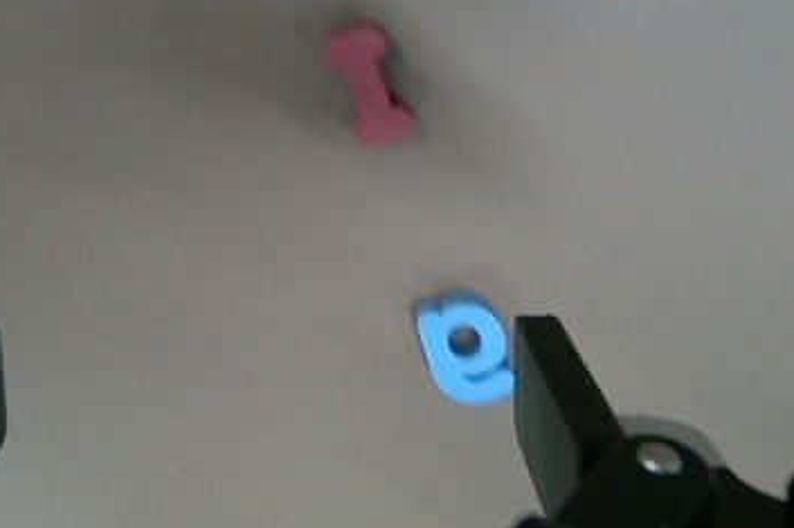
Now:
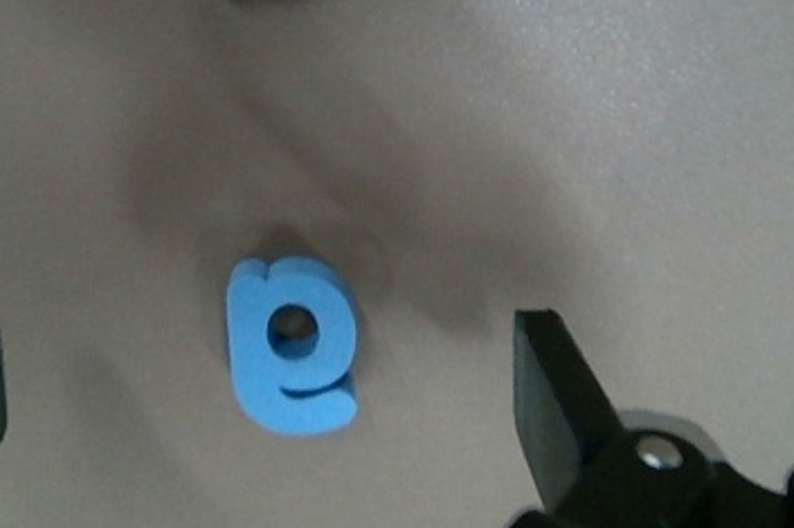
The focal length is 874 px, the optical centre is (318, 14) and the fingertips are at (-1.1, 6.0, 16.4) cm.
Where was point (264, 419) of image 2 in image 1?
[452, 394]
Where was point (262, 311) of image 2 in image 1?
[442, 332]
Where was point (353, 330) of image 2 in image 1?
[503, 335]
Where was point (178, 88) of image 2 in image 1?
[359, 206]
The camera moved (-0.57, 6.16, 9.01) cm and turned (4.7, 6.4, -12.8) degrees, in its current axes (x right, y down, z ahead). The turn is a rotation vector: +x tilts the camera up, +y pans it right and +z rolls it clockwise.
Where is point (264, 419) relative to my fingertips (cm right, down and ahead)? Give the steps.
In image 1: (452, 394)
Lens distortion: small
Without the rotation = (452, 394) rotated by (-4.7, -6.4, 12.8) degrees = (259, 490)
Disparity in y = 490 - 419 = 71 px
Pixels from centre = 490 - 14 = 476 px
Depth = (focal length * move down - pixels from centre * move ahead) / disparity = (874 * 6.16 - 476 * 9.01) / 71 = (5383.84 - 4288.76) / 71 = 1095.08 / 71 = 15.4 cm
Right of the camera = (x - centre x) * depth / focal length = (264 - 318) * 15.4 / 874 = -1.0 cm
Down from the camera = (y - centre y) * depth / focal length = (419 - 14) * 15.4 / 874 = 7.1 cm
Offset = (right, down, depth) - fingertips = (-1.0, 7.1, 15.4) - (-1.1, 6.0, 16.4) = (0.1, 1.1, -1.0) cm
Between the fingers? maybe
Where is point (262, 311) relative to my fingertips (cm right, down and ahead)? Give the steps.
In image 1: (442, 332)
Lens distortion: small
Without the rotation = (442, 332) rotated by (-4.7, -6.4, 12.8) degrees = (263, 423)
Disparity in y = 423 - 311 = 112 px
Pixels from centre = 423 - 14 = 409 px
Depth = (focal length * move down - pixels from centre * move ahead) / disparity = (874 * 6.16 - 409 * 9.01) / 112 = (5383.84 - 3685.09) / 112 = 1698.75 / 112 = 15.2 cm
Right of the camera = (x - centre x) * depth / focal length = (262 - 318) * 15.2 / 874 = -1.0 cm
Down from the camera = (y - centre y) * depth / focal length = (311 - 14) * 15.2 / 874 = 5.2 cm
Offset = (right, down, depth) - fingertips = (-1.0, 5.2, 15.2) - (-1.1, 6.0, 16.4) = (0.1, -0.8, -1.2) cm
Between the fingers? yes
